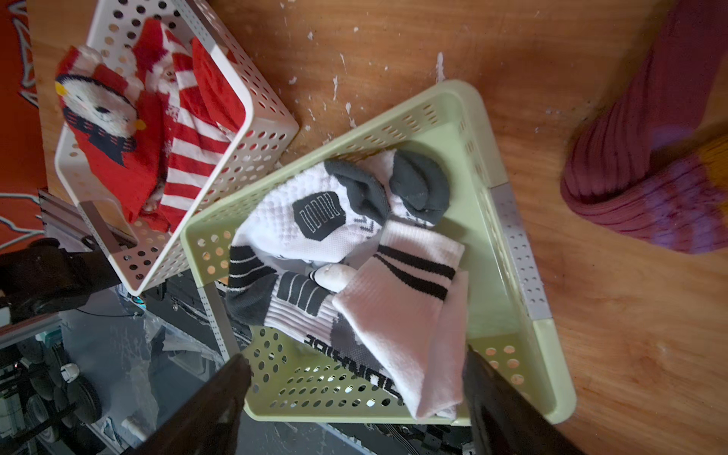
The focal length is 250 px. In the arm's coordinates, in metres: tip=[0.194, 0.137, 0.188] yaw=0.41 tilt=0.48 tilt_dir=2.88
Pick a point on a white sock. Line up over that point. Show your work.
White sock: pixel (393, 297)
Spot straight below the gripper: (418, 257)
Error right in the image ~ -0.012 m
Error up in the image ~ -0.020 m
Image right, in the arm's axes = (cos(yaw), sin(yaw)) = (cos(0.41), sin(0.41)) = (0.917, 0.399)
Image up, in the arm's axes = (-sin(yaw), cos(yaw)) = (-0.399, 0.917)
Move = error right * image right + error up * image up = -0.012 * (0.917, 0.399) + (-0.020) * (-0.399, 0.917) = (-0.003, -0.023) m
Target = tip + move = (0.194, 0.137) + (-0.003, -0.023) = (0.191, 0.114) m
Distance to move = sqrt((-0.003)**2 + (-0.023)**2) = 0.023 m
Lined up already (within 0.02 m)? 0.023 >= 0.02, so no
